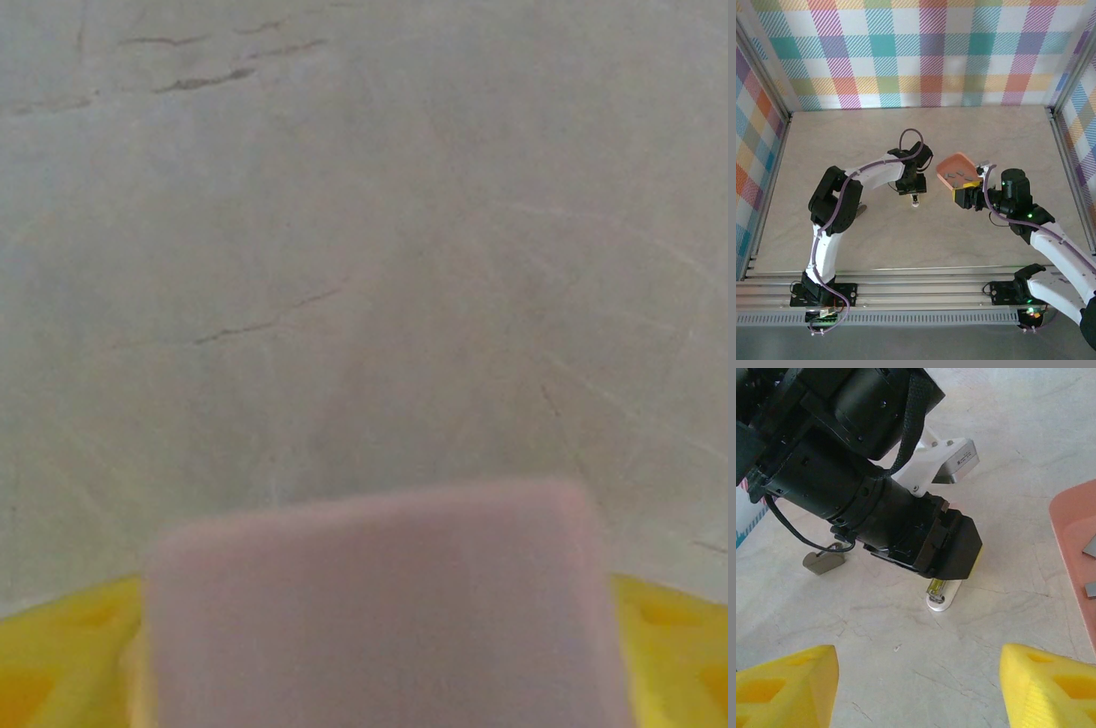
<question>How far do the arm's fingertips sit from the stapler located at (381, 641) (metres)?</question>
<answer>0.004 meters</answer>
